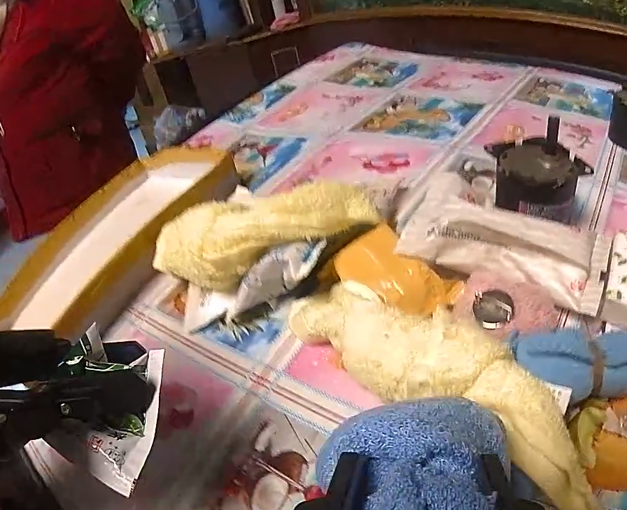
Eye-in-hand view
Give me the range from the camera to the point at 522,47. 111.8 centimeters
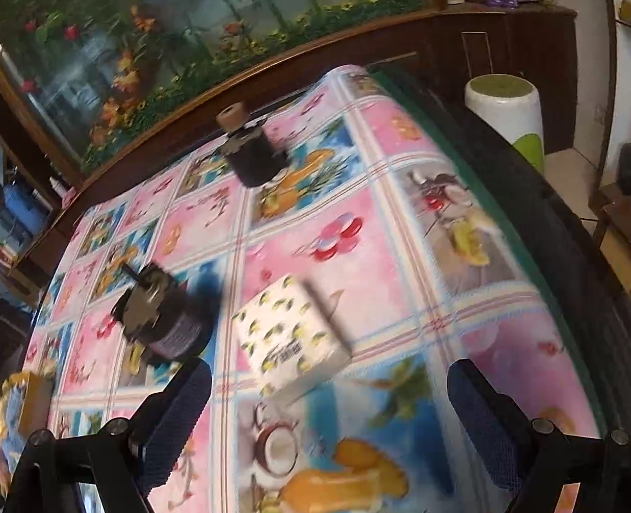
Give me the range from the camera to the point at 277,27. 97.5 centimeters
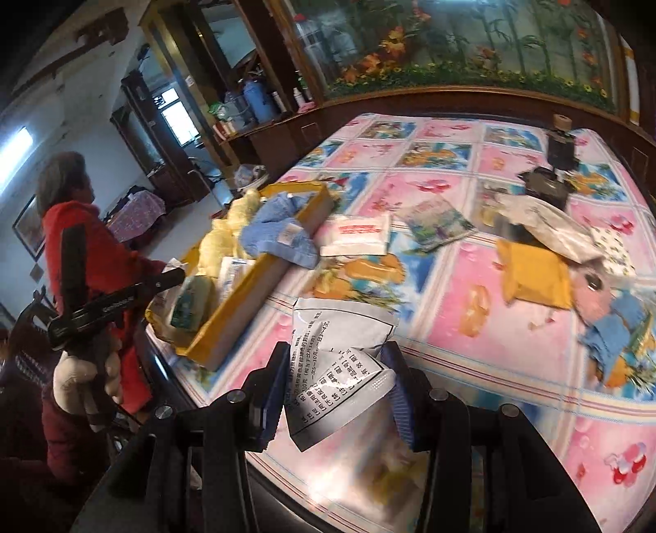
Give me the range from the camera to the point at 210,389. 23.3 centimeters
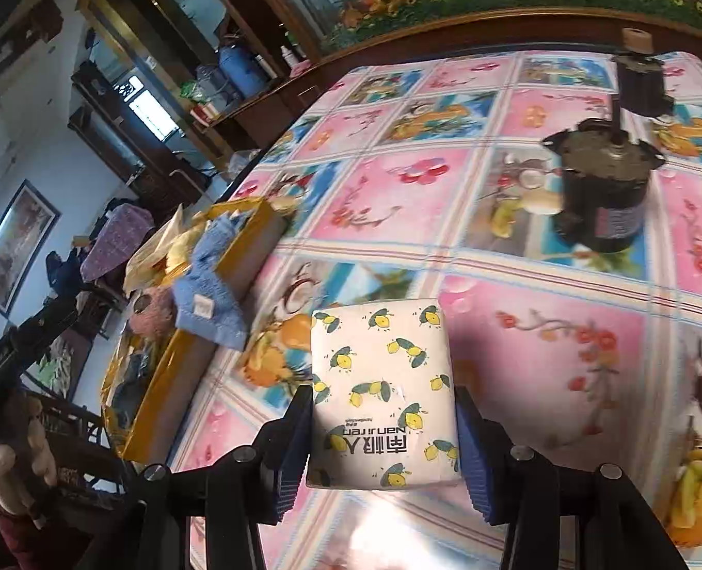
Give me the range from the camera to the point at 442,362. 10.5 centimeters
